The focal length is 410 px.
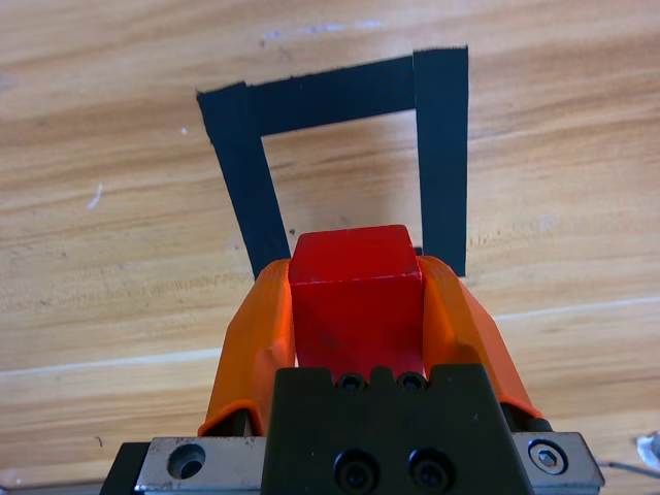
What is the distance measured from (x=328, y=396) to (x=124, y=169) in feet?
0.47

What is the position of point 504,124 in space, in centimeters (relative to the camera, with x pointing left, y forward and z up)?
(-6.9, 15.9, 5.0)

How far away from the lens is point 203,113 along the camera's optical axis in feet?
0.52

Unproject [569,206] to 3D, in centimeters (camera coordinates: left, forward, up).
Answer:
(-10.6, 17.7, 1.9)

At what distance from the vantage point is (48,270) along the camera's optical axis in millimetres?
199

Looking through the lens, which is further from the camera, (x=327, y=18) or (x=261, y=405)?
(x=327, y=18)

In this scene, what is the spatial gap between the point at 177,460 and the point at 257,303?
0.154ft

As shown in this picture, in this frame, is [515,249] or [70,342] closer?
[515,249]

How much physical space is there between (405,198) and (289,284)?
77mm

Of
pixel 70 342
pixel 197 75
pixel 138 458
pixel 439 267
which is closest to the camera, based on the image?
pixel 138 458

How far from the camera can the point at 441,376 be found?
0.256 ft

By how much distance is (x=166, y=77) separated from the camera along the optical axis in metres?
0.15

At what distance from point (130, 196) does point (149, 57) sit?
0.06 metres

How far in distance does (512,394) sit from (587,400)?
0.21 metres

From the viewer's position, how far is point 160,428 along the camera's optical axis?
0.26 meters

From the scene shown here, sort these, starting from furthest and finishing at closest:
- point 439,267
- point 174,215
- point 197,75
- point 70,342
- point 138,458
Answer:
point 70,342 → point 174,215 → point 197,75 → point 439,267 → point 138,458

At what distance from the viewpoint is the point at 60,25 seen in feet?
0.47

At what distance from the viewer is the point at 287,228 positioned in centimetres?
18.5

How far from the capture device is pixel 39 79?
0.15 metres

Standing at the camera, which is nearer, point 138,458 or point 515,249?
point 138,458

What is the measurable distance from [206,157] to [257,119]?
2.7 centimetres

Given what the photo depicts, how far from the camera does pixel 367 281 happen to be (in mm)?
121

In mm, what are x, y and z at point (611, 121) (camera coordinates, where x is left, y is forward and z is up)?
(-111, 158, 51)
